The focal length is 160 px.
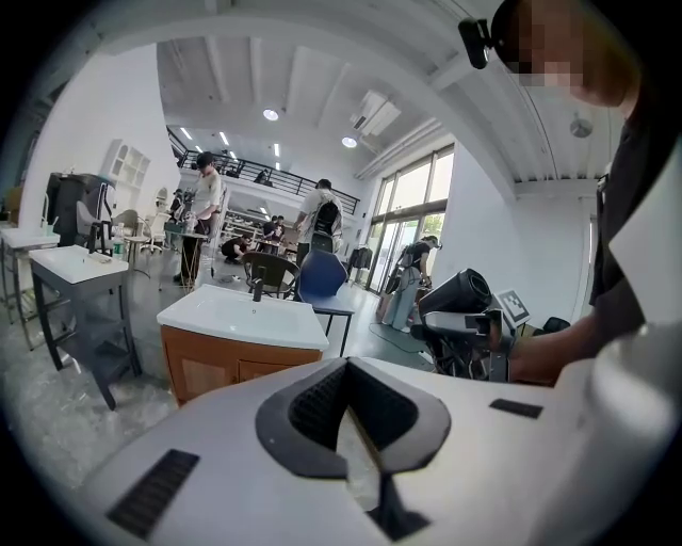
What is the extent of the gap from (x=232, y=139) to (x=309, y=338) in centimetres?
823.1

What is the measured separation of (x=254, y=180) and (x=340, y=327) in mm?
6647

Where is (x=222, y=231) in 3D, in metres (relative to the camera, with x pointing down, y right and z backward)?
(-1.608, -4.630, -5.260)

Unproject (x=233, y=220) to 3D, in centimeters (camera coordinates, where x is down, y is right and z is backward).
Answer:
(-214.5, -435.0, -557.2)

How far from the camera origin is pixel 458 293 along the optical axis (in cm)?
22.1

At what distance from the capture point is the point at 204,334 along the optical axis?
41.2 cm

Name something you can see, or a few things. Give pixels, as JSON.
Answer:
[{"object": "floor", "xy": [158, 357]}]

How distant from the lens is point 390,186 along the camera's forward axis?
540.8 centimetres

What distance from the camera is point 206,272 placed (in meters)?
2.389

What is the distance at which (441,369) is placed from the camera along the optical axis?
209mm

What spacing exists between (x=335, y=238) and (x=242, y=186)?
5.779m

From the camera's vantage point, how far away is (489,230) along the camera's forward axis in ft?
6.216

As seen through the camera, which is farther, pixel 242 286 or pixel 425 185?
pixel 425 185

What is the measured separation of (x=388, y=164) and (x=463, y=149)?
3.096 m

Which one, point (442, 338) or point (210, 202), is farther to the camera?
point (210, 202)

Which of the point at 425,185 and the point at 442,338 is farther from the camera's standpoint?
the point at 425,185

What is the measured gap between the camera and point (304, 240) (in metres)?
1.856

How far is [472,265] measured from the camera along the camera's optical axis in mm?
2104
